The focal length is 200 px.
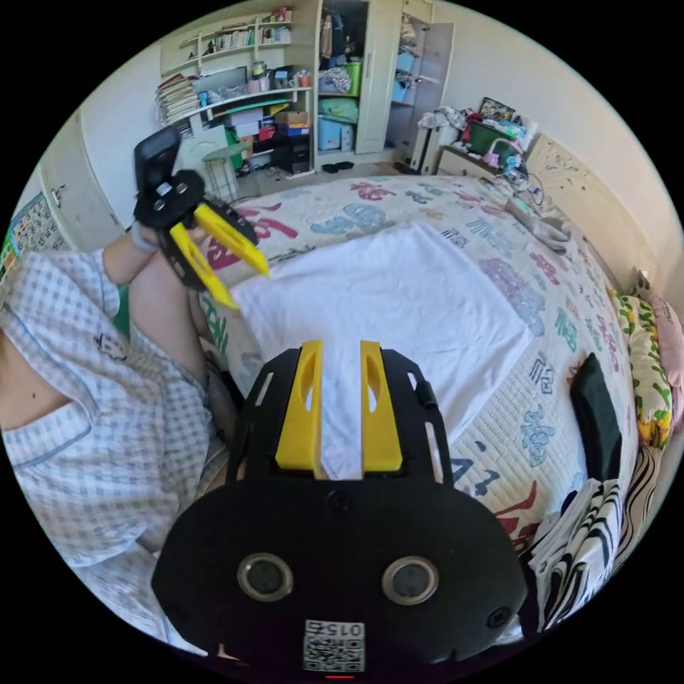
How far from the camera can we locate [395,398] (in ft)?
0.26

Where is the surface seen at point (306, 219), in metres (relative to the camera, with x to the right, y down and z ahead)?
(-0.074, -0.277, 0.386)

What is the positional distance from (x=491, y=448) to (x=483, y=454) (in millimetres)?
18

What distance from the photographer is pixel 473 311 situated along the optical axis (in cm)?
30.3

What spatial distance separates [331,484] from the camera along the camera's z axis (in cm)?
4.8

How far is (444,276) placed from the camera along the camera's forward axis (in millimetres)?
333

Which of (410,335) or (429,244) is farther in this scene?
(429,244)

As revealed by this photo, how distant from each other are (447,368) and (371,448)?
23.6 centimetres

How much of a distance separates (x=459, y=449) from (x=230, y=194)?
7.812 feet

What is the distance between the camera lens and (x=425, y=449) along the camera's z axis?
61mm

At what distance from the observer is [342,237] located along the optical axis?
364 millimetres

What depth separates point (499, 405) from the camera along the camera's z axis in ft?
0.78

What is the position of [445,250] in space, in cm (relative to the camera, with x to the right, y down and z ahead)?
(22.0, -19.9, 36.0)

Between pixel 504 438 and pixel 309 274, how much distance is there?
39.3 centimetres

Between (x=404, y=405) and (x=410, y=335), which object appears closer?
(x=404, y=405)

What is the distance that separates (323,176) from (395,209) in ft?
6.16

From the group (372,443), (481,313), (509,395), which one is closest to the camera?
(372,443)

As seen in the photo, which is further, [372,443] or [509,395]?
[509,395]

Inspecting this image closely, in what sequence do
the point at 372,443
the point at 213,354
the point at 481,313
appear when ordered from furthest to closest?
the point at 213,354 → the point at 481,313 → the point at 372,443

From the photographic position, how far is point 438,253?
35.7 cm

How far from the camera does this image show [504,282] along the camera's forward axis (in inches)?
13.38

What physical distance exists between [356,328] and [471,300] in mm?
225

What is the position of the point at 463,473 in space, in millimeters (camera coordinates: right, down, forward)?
(157, 163, 197)
